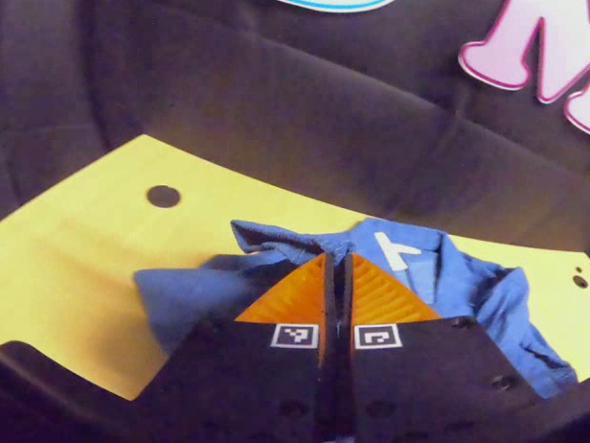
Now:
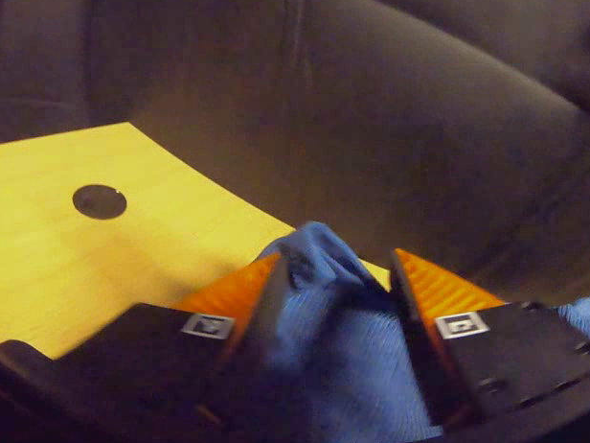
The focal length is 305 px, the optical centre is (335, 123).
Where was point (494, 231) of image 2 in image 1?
[400, 177]
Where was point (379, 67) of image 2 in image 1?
[323, 94]
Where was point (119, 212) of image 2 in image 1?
[178, 200]
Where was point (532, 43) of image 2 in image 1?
[409, 76]
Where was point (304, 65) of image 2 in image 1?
[279, 94]
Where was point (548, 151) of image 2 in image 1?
[423, 133]
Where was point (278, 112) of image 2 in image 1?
[266, 121]
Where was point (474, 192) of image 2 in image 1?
[383, 156]
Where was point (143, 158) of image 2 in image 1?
[172, 160]
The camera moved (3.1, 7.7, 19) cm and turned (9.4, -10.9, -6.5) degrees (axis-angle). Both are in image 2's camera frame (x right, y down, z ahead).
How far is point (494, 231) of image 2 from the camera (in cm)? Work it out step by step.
Same point in image 1: (400, 177)
Lens distortion: too large to triangulate
Depth ≈ 22.9 cm
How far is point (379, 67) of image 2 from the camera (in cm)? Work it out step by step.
Same point in image 1: (323, 94)
Lens distortion: too large to triangulate
Depth ≈ 23.3 cm
